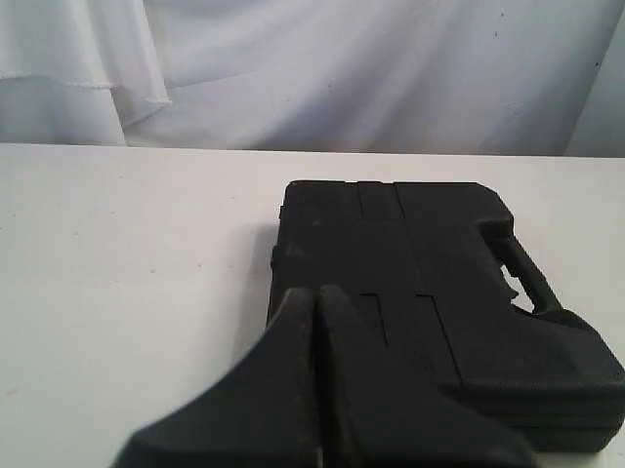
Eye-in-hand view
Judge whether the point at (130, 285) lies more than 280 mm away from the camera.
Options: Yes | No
Yes
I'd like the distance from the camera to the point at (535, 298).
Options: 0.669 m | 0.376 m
0.376 m
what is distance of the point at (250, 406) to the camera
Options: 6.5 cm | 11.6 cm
6.5 cm
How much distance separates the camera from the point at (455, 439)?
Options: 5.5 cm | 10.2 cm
5.5 cm
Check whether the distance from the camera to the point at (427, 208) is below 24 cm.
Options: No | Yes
No
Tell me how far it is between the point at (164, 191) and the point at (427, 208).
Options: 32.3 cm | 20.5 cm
32.3 cm
